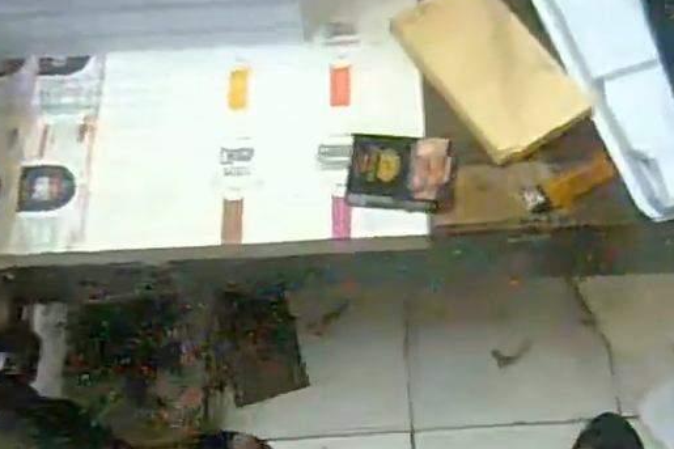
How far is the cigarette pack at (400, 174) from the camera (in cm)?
67.5
